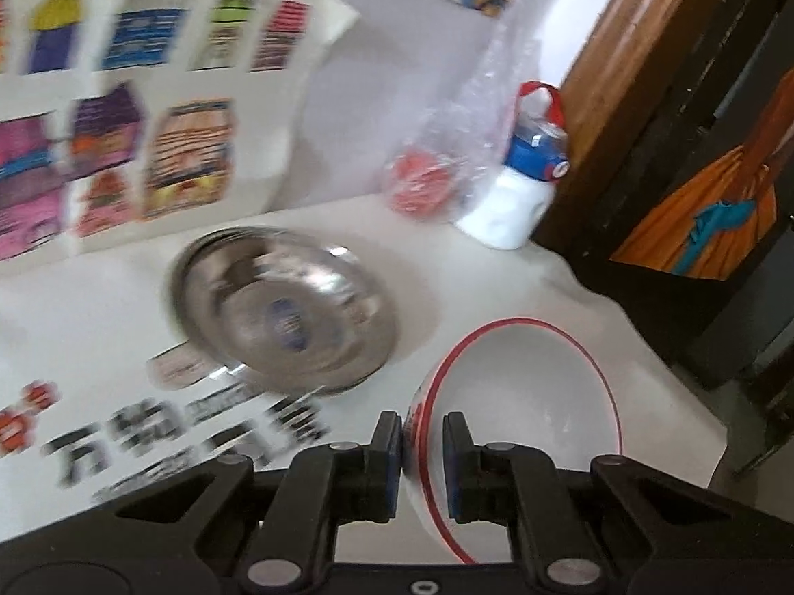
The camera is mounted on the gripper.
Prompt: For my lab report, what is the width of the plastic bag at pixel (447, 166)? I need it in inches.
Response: 3.2 inches

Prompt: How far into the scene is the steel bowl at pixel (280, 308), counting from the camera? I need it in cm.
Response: 37.8 centimeters

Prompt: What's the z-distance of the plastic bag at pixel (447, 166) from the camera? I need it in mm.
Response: 507 millimeters

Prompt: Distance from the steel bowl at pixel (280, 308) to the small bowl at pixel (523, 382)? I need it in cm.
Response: 24.5 centimeters

